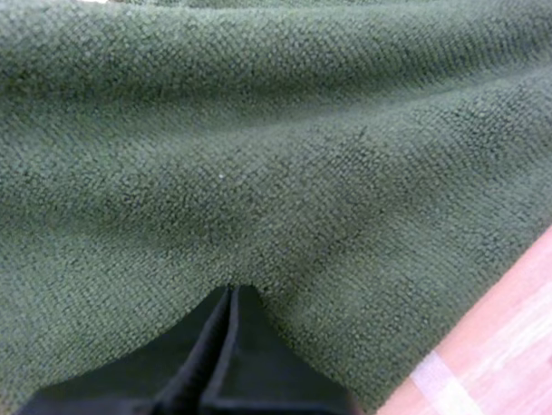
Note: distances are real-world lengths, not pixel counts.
From pixel (542, 14) to pixel (86, 286) it is 7.2 inches.
Pixel (86, 286) is at a depth of 4.7 inches.
Pixel (11, 249) and pixel (36, 189) sit about 1.0 inches from each other.
The camera is separated from pixel (542, 14) by 4.8 inches.
The depth of pixel (145, 232) is 4.7 inches.
